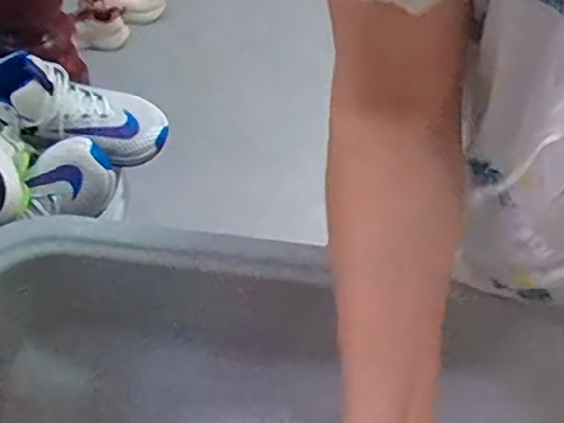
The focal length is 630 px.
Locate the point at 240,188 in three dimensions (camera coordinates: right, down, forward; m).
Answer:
(-0.135, -0.073, 2.025)

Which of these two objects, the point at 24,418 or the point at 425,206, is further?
the point at 24,418

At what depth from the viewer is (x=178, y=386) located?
604 mm

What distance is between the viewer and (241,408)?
61.8cm

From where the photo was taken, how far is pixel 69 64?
120.4 centimetres

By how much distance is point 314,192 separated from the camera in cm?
223.2

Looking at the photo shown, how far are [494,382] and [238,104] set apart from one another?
1525mm

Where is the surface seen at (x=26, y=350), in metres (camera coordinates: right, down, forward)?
(-0.221, 0.120, 0.535)

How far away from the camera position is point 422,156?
0.36 meters

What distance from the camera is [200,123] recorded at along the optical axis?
1830 mm

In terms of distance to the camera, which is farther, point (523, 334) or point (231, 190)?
point (231, 190)

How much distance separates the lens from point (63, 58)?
1178mm

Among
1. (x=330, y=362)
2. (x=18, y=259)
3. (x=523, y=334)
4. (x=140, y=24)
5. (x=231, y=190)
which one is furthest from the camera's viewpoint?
(x=231, y=190)

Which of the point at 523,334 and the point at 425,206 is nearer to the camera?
the point at 425,206

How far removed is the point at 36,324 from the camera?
53.3cm

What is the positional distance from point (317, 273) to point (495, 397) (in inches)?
7.88

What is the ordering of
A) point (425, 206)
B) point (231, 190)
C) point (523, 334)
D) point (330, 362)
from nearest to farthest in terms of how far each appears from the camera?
1. point (425, 206)
2. point (523, 334)
3. point (330, 362)
4. point (231, 190)

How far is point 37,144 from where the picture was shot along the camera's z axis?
83.4cm

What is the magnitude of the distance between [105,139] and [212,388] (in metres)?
0.36

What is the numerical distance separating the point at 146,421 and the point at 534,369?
1.154 ft

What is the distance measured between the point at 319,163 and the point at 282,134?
0.720 ft

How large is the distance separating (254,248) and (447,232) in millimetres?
193

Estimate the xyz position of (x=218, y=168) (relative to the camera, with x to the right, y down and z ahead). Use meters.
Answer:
(-0.193, -0.132, 1.923)
